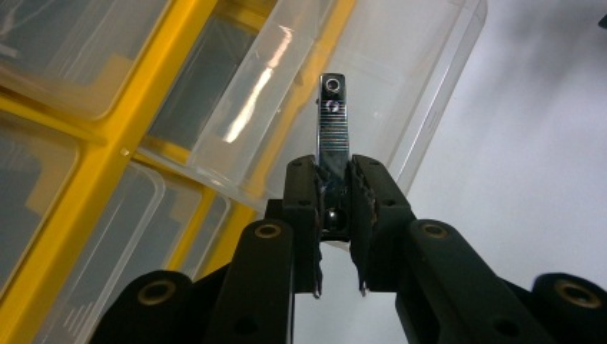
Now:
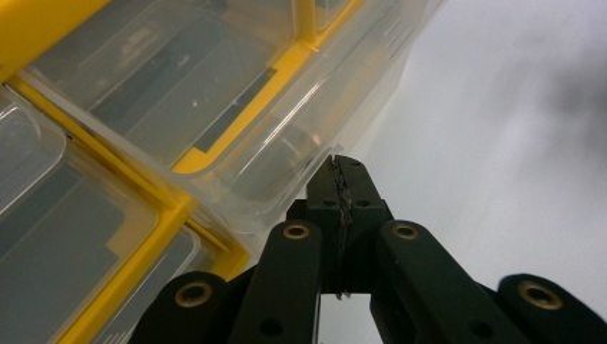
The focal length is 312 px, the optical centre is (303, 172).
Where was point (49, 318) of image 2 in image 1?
[154, 268]
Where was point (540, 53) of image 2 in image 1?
out of view
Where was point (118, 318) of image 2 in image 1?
[189, 260]
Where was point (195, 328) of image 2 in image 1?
on the gripper
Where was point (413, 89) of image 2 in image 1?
[383, 27]
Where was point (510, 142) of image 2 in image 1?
[469, 71]
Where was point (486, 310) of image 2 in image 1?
on the gripper
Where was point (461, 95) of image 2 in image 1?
[428, 28]
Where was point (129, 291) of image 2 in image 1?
[193, 243]
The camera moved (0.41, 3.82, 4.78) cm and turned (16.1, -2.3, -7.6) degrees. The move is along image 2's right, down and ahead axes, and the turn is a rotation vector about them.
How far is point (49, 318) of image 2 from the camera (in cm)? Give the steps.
In image 1: (154, 268)
Lens distortion: small
Without the rotation = (154, 268) rotated by (-16.1, 2.3, 7.6) degrees = (132, 349)
Parallax in x = 132 − 49 = 83 px
Pixels from centre = 132 − 303 = -171 px
Depth = (focal length × move right − pixels from centre × move ahead) ÷ parallax = (312 × 0.41 − (-171) × 4.78) ÷ 83 = (127.92 − (-817.38)) ÷ 83 = 945.3 ÷ 83 = 11.4 cm
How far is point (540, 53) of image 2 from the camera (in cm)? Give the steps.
In image 1: out of view, so can't triangulate
Depth ≈ 32.3 cm
